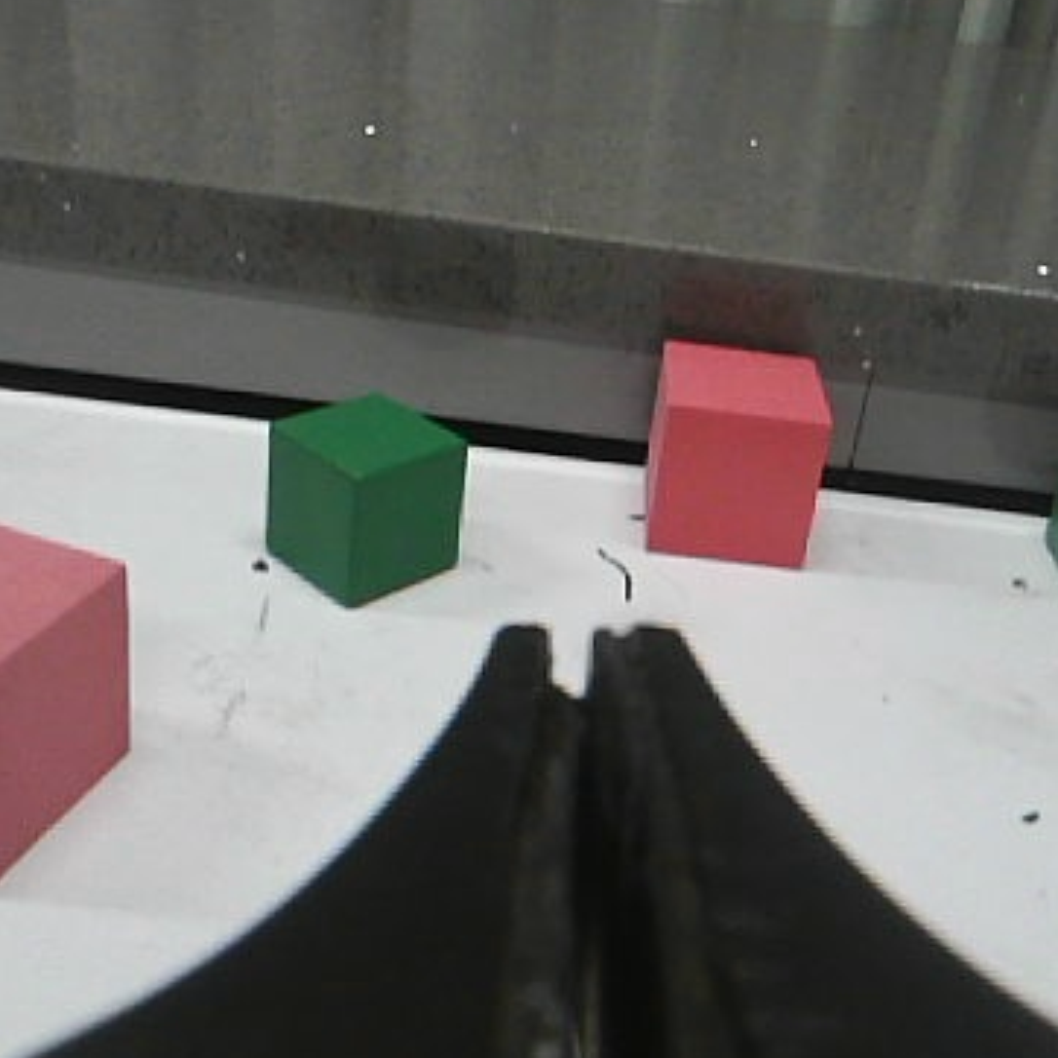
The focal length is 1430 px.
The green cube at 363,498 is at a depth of forty-five centimetres.
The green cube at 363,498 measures six centimetres across.
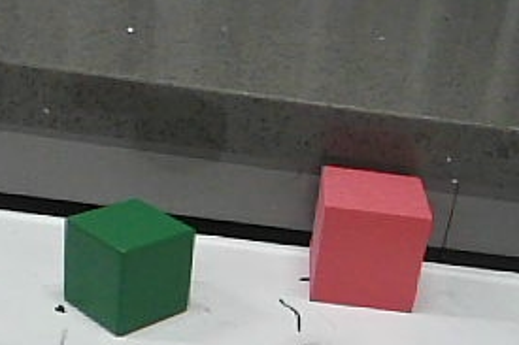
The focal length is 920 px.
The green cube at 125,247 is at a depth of forty-five centimetres.
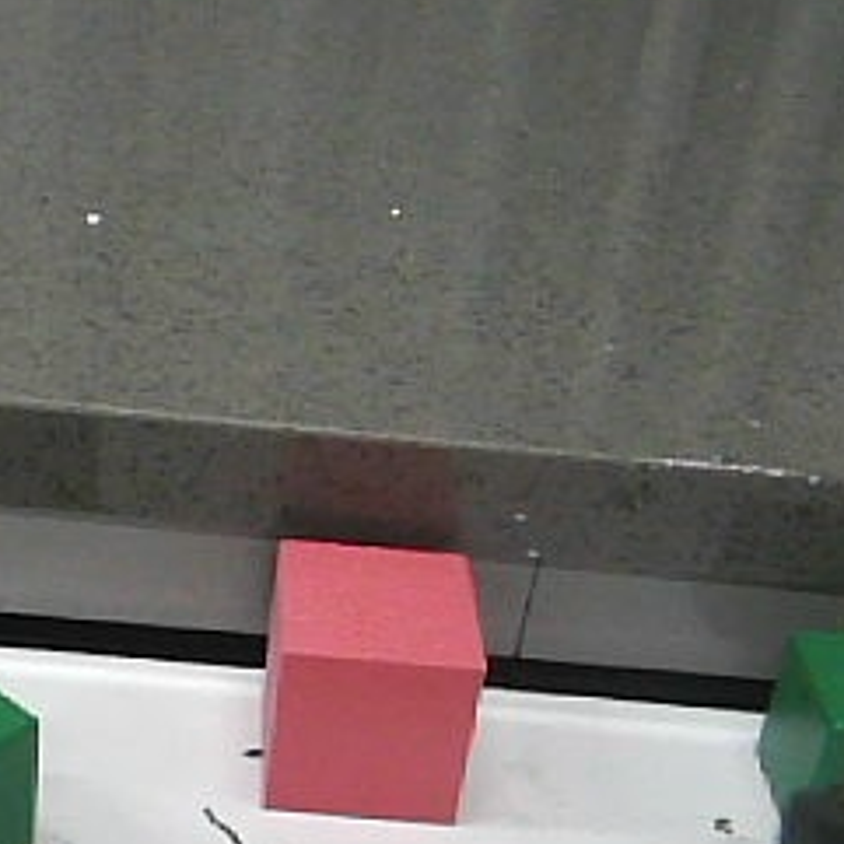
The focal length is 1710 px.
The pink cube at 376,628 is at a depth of fifty centimetres.
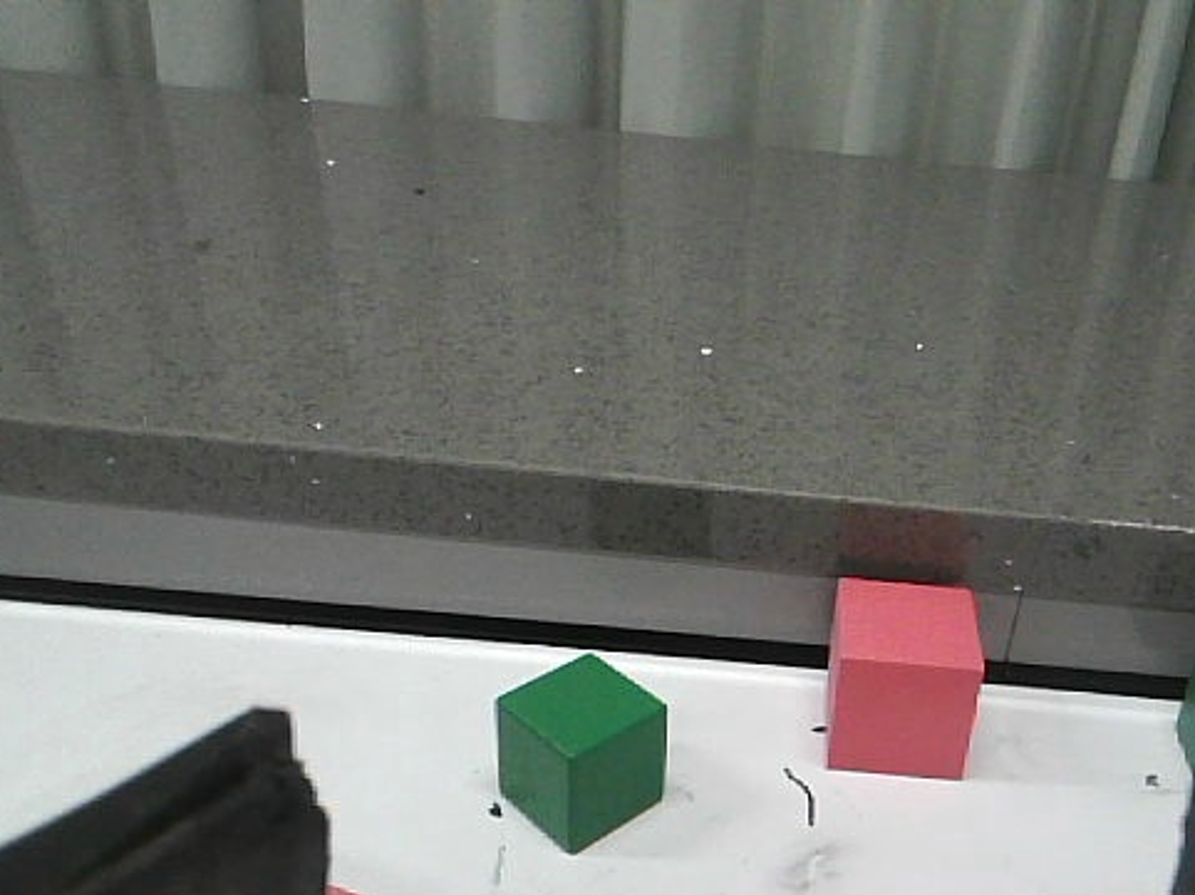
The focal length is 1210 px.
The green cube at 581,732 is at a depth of forty-five centimetres.
